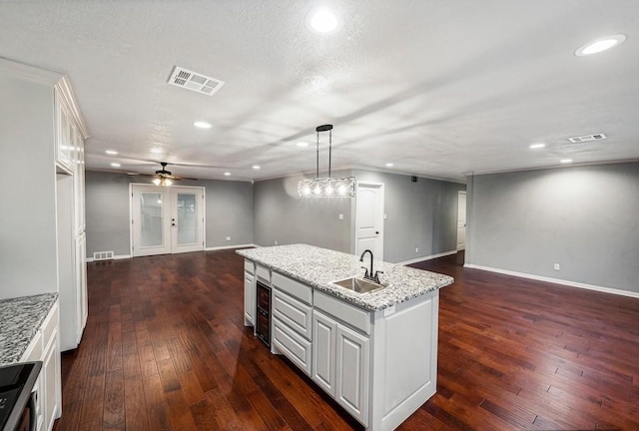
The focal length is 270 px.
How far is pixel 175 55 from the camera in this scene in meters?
1.53

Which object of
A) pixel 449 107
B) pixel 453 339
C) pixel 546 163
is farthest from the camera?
pixel 546 163

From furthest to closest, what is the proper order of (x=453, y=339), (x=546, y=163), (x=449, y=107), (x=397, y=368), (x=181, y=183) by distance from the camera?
(x=181, y=183) > (x=546, y=163) > (x=453, y=339) > (x=449, y=107) > (x=397, y=368)

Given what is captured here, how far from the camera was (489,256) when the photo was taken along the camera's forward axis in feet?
20.5

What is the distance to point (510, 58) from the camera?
4.97ft

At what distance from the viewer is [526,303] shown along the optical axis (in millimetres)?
4199

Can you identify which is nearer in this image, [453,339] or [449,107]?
[449,107]

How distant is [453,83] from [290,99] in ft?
3.90

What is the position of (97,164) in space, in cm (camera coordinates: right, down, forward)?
(-481, -111, 580)

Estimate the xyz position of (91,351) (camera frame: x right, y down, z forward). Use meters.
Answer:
(-2.32, 1.38, 2.72)

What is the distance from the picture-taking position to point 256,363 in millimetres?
2586

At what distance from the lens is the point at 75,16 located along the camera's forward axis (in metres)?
1.22

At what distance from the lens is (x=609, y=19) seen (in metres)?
1.18

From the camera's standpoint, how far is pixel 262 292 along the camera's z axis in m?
2.91

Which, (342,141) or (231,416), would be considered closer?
(231,416)

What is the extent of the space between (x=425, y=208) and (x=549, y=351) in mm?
4809

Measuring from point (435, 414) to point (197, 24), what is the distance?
113 inches

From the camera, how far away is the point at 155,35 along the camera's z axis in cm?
134

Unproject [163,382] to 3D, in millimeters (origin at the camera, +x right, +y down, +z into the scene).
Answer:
(-1337, 1431, 2289)

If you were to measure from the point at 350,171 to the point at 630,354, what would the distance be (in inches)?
180

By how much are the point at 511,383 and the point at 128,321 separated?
13.9 feet

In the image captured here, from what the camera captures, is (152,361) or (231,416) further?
(152,361)

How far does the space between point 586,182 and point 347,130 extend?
5.03m
